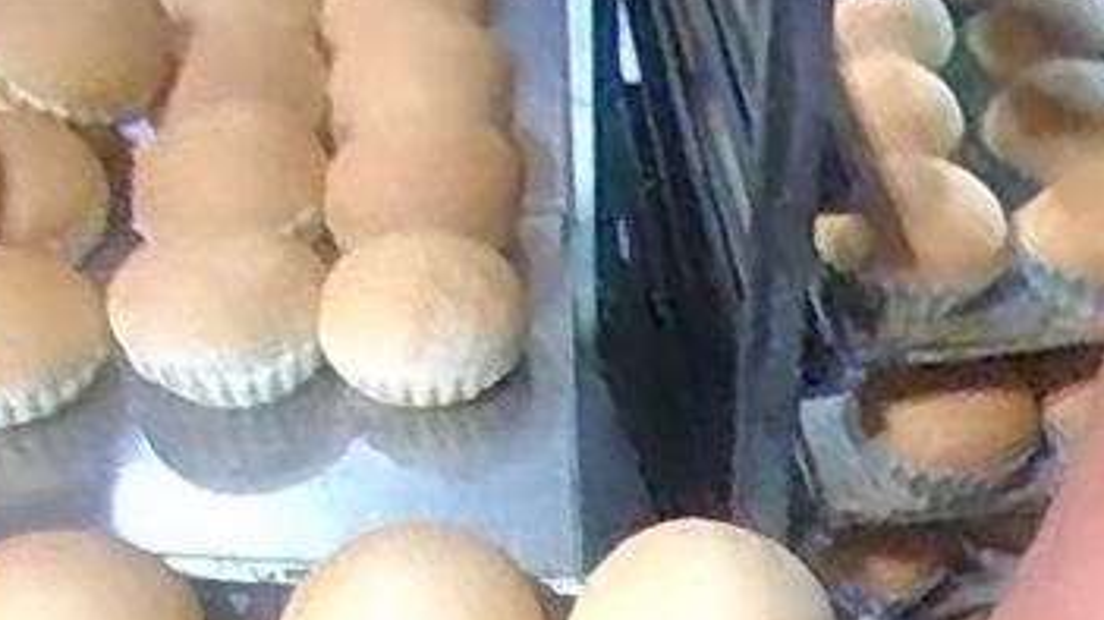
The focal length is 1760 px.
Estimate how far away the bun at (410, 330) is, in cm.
73.6
